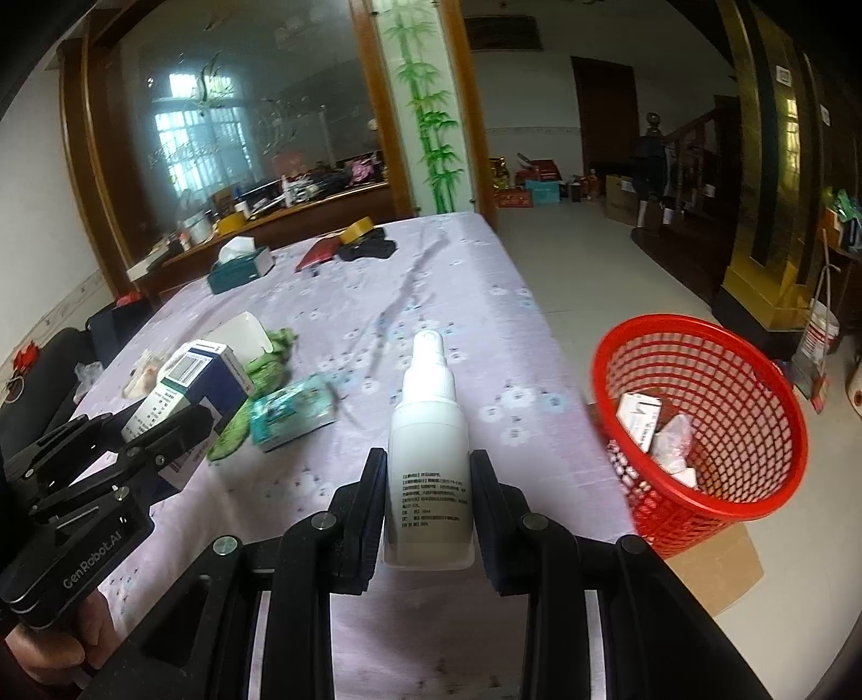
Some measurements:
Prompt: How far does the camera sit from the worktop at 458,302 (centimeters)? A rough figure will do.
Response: 38 cm.

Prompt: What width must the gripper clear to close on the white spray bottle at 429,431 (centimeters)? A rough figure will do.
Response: 3 cm.

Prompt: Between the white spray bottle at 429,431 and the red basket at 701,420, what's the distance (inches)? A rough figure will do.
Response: 13 in.

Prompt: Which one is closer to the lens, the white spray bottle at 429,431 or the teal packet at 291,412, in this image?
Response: The white spray bottle.

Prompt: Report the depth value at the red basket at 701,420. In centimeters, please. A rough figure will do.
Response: 25 cm.

